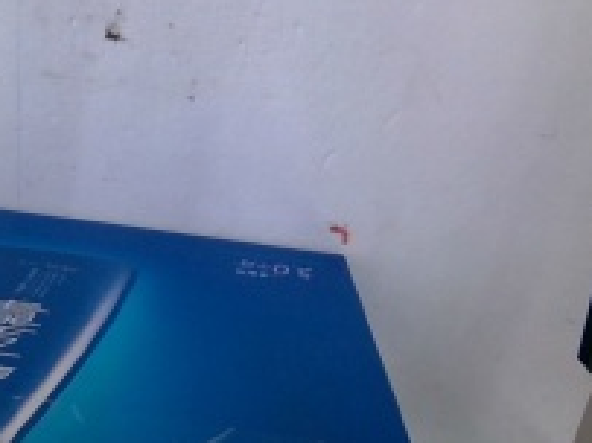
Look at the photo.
(1) Depth of the point at column 406, row 386 minus depth of the point at column 141, row 403, in m? Number only.
Solution: 0.162
(2) Where along the depth axis is the point at column 418, row 48, counting from the camera, in m? Number only.
Solution: 0.277
(3) Now find how far the point at column 91, row 71 is from the point at column 214, row 214. (in m) Number only.
Solution: 0.083
(4) Measure how far the point at column 406, row 386 and the point at column 418, row 48 are from each other. (in m) Number only.
Solution: 0.167
(5) Can you see whether the point at column 18, row 120 or the point at column 578, row 231 is farther from the camera?
Solution: point at column 578, row 231
